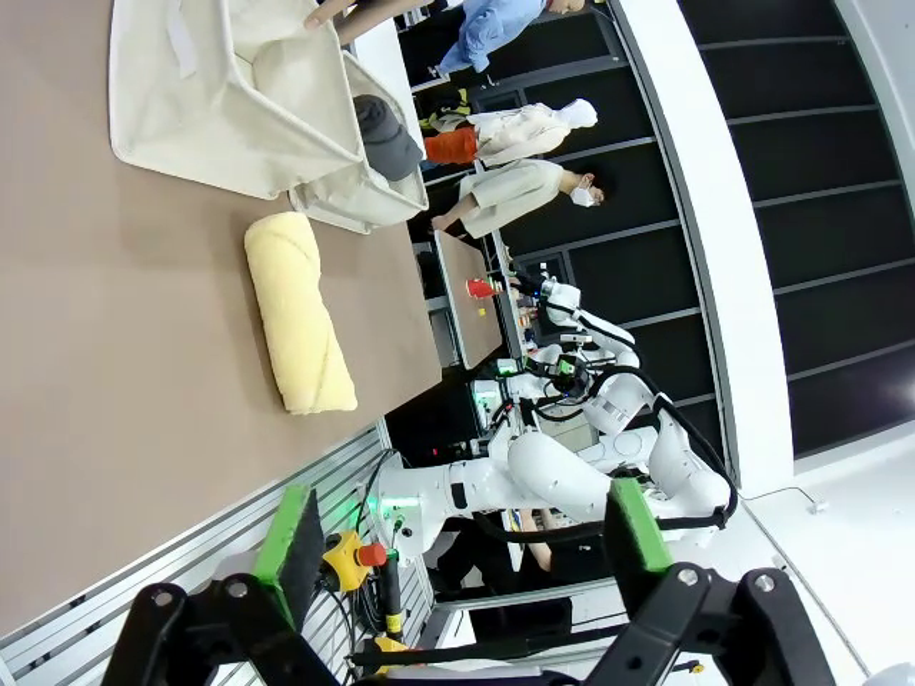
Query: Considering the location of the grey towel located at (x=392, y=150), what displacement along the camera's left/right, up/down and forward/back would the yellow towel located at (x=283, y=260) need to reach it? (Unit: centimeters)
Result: 7.9 to the right, then 21.3 up, then 24.0 forward
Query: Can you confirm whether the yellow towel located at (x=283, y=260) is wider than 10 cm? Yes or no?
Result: no
